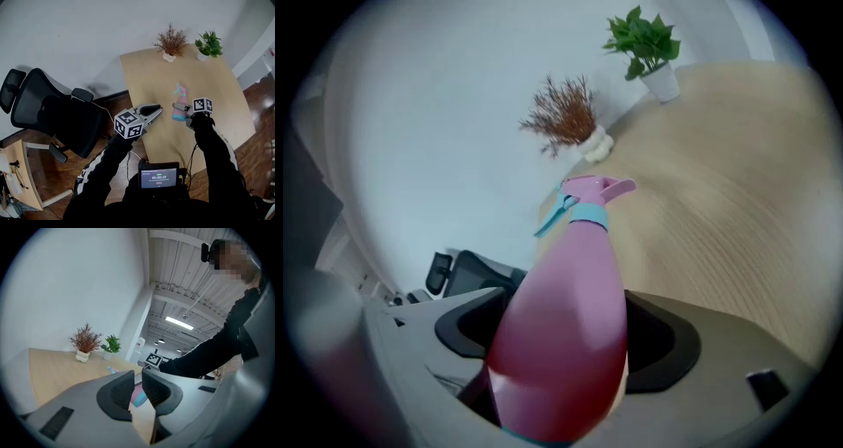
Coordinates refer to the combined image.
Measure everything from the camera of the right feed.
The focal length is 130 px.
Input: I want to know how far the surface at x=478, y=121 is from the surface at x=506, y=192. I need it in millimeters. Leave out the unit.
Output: 510
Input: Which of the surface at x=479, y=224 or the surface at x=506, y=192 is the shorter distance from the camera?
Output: surface at x=506, y=192
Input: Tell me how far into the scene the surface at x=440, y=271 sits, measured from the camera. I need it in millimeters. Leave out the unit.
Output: 1116
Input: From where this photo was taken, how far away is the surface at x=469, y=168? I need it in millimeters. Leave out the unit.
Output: 785
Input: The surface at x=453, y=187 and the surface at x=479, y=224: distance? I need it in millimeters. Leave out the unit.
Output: 378
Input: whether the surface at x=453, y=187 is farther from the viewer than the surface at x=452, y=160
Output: yep
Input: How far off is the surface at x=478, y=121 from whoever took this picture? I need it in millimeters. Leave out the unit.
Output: 605
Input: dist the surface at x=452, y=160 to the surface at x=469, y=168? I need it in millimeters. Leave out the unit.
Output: 154
